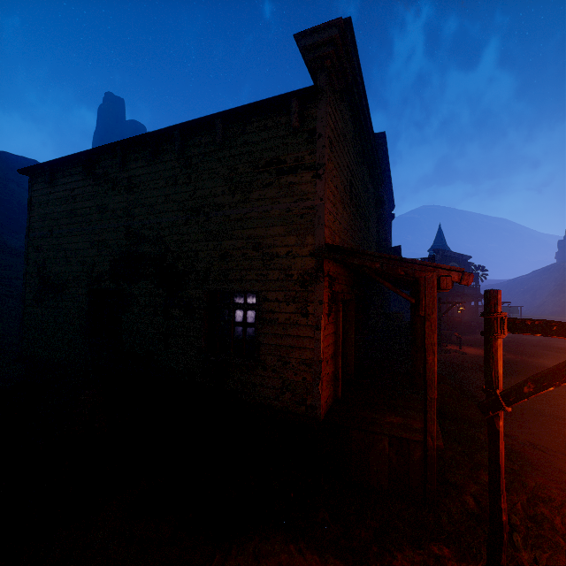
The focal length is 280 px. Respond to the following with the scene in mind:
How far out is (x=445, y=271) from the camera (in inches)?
175

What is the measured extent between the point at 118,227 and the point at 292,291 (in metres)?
5.30

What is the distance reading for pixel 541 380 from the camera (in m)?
2.78

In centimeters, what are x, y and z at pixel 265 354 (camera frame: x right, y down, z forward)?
(-34, 142, 564)

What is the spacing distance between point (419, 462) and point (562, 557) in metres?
1.78

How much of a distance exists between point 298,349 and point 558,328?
3.64 meters

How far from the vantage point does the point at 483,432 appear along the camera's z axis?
6992 millimetres

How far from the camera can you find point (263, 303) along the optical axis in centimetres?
572

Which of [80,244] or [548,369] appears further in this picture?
[80,244]

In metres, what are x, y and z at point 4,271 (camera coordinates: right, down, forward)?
(-20.04, -0.80, 20.39)

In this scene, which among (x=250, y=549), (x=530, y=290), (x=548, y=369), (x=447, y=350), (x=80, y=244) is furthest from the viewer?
(x=530, y=290)

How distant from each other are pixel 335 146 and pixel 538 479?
24.8ft

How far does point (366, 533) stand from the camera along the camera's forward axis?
3.91m

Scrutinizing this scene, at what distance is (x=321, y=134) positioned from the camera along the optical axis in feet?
17.6

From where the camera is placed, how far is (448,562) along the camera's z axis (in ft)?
11.6

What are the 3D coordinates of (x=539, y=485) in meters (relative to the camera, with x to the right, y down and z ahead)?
(3.89, 3.07, 4.28)

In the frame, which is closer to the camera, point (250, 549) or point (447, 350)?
point (250, 549)

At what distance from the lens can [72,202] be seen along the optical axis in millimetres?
8422

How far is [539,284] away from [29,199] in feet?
347

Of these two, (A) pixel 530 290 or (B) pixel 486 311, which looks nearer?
(B) pixel 486 311

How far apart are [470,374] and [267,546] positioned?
12.0 meters

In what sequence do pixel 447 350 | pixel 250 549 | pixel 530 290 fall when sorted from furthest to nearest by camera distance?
pixel 530 290, pixel 447 350, pixel 250 549

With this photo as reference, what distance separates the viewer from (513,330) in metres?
3.05
